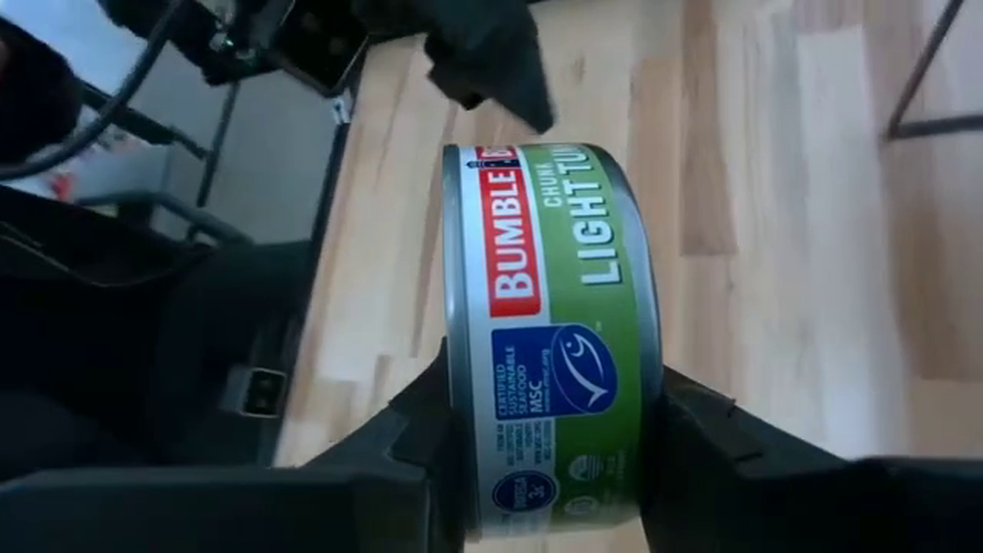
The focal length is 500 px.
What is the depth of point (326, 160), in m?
0.601
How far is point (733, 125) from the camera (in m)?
0.402
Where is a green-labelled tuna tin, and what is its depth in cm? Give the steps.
Position in the image: (555, 358)
Edges: (448, 343), (658, 328)
Span in pixels = sqrt((658 - 448)**2 + (343 - 328)**2) = 211 px
True span ~ 3.5 cm
Distance = focal length * true span / span in pixels = 500 * 3.5 / 211 = 8.3 cm
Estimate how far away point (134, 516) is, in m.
0.034
